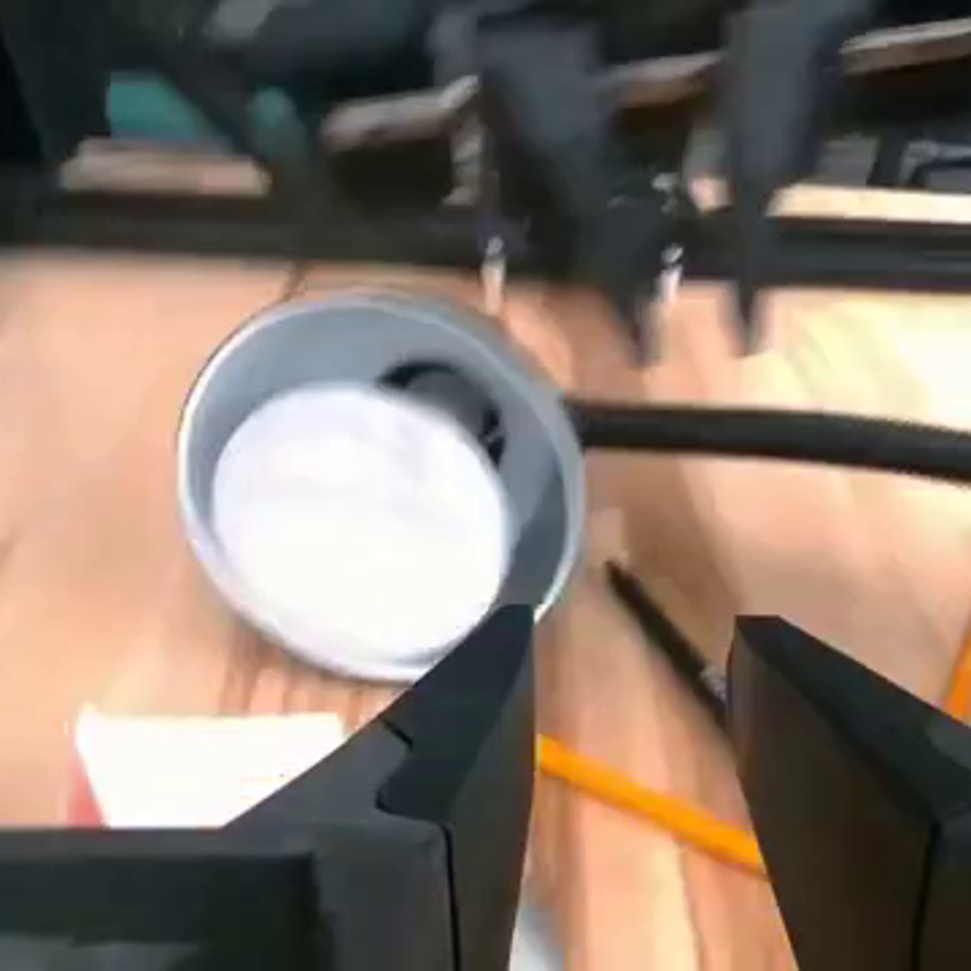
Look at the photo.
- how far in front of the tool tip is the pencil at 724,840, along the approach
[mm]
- 104 mm
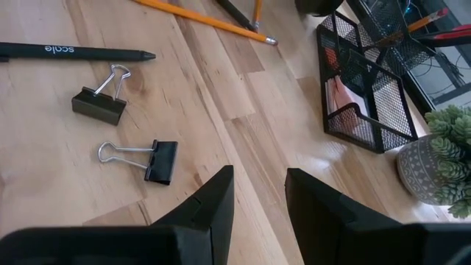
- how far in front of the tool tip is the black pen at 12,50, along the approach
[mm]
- 81 mm
